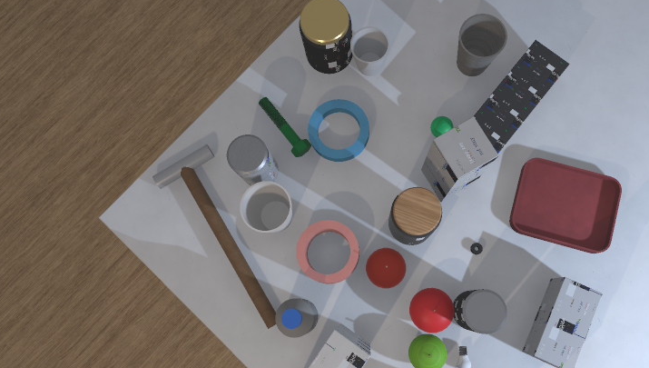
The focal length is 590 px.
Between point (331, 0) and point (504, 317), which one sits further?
point (331, 0)

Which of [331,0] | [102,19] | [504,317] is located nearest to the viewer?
[504,317]

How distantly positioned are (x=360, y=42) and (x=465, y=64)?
0.614 feet

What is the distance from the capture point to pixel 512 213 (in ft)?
3.274

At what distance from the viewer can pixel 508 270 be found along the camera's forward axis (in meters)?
0.993

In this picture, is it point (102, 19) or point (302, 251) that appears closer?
point (302, 251)

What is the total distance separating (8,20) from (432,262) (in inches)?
68.07

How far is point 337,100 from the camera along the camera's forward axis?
1.050 meters

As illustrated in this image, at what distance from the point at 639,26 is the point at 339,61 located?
21.86 inches

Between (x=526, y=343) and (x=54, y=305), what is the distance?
143.3 cm

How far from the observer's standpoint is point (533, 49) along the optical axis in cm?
99.0

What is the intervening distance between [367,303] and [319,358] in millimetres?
232

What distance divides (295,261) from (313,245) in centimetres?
4.1

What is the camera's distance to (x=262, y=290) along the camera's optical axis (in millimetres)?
1004

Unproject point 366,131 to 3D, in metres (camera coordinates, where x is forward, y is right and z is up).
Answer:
(1.035, 0.074, 0.093)

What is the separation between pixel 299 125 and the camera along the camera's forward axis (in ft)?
3.515

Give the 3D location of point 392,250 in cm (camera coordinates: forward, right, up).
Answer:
(97.0, 11.3, -11.0)

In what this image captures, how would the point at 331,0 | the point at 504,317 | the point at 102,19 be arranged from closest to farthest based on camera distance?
the point at 504,317
the point at 331,0
the point at 102,19

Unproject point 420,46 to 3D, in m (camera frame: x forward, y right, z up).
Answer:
(1.084, 0.177, 0.253)

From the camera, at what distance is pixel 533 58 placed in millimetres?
987

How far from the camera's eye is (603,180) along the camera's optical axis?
100.8 cm

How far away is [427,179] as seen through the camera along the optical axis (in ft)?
3.386
